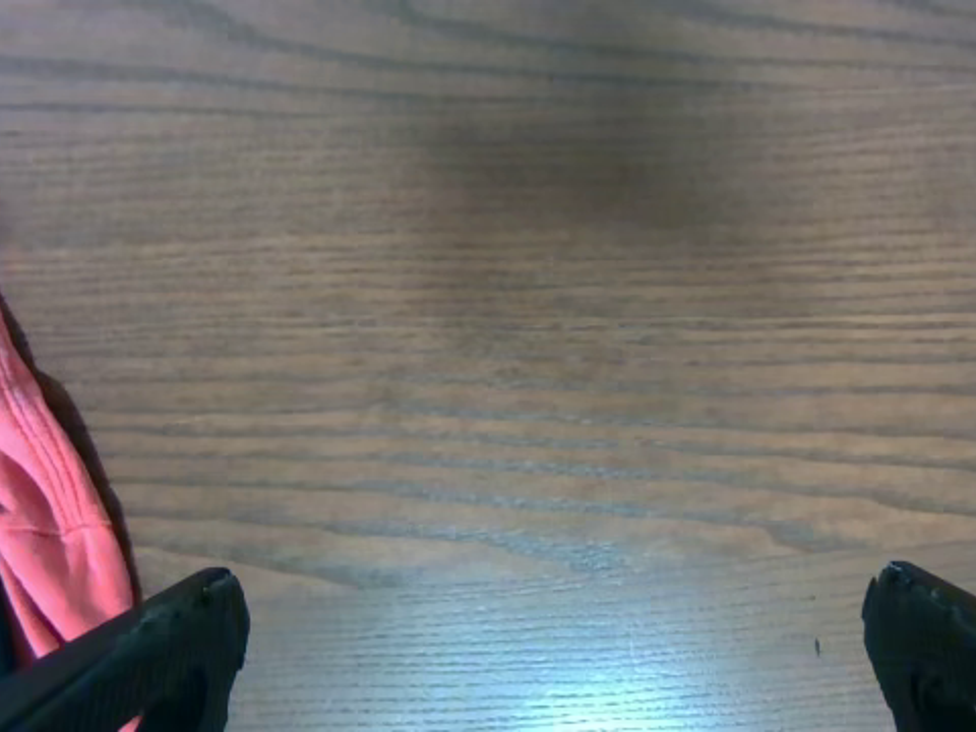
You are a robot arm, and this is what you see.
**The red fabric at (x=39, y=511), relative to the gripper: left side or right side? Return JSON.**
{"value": "left"}

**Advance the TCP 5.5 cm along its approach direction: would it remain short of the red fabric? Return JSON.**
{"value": true}

